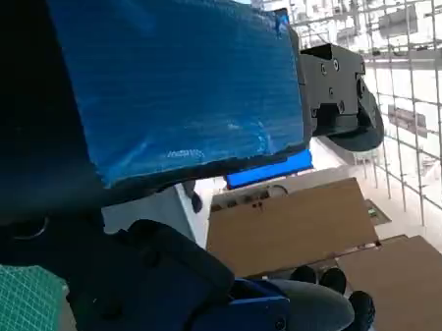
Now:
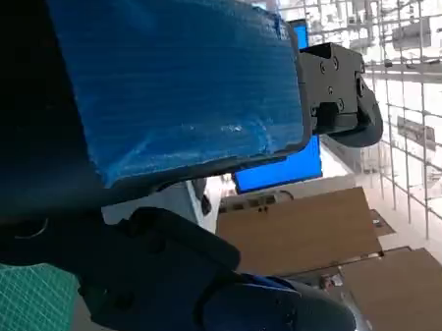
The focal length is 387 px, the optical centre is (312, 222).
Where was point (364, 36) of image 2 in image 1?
[351, 25]
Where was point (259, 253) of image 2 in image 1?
[256, 249]
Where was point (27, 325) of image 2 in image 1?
out of view
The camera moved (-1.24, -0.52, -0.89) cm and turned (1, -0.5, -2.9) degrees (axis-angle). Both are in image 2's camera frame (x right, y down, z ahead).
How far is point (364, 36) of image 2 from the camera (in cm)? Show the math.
Match in image 1: (351, 25)
Lens distortion: small
Corrected for the turn = (351, 25) rotated by (-1, 0.5, 2.9) degrees = (364, 36)
Parallax in x = 364 − 364 = 0 px, too small to triangulate
Depth ≈ 441.3 cm
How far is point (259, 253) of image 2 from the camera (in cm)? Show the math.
Match in image 1: (256, 249)
Lens distortion: small
Corrected for the turn = (256, 249) rotated by (-1, 0.5, 2.9) degrees = (258, 253)
Parallax in x = 258 − 259 = -1 px, too small to triangulate
Depth ≈ 332.5 cm
